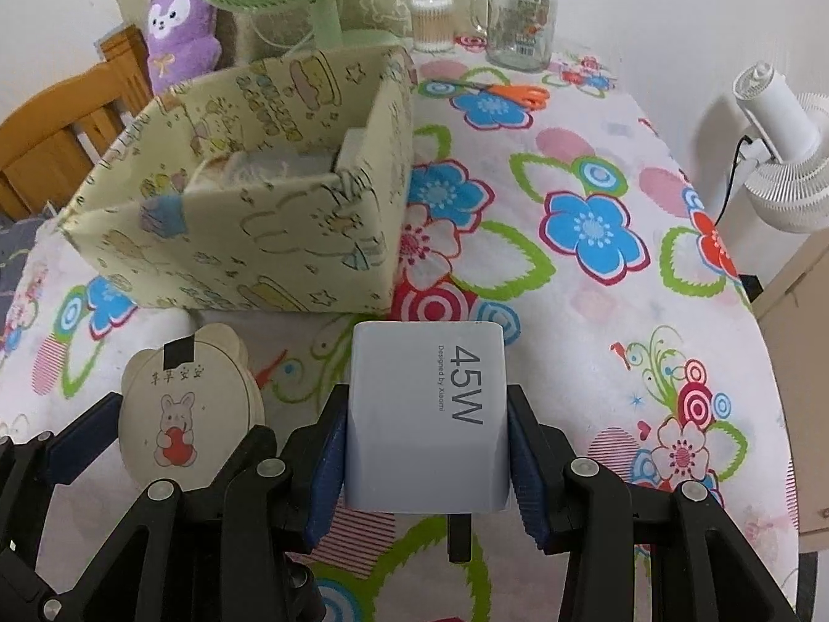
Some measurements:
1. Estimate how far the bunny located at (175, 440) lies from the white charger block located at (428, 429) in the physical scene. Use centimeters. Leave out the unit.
10.5
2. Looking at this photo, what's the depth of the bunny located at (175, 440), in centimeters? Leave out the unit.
11.9
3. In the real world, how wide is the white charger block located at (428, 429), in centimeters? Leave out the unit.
4.4
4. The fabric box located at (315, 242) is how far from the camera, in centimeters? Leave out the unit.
15.7
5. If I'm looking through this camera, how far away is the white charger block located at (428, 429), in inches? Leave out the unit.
3.9
